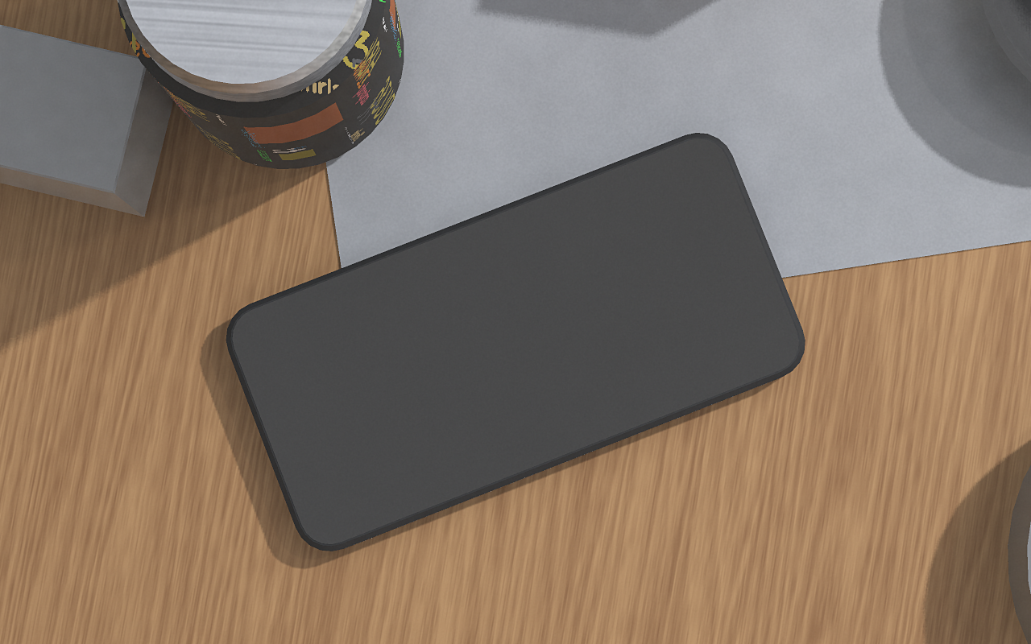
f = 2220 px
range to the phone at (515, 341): 62.1 cm
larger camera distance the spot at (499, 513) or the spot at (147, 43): The spot at (499, 513)
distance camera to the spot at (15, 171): 58.7 cm
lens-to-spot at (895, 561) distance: 62.5 cm
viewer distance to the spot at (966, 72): 63.6 cm
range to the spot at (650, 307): 62.2 cm
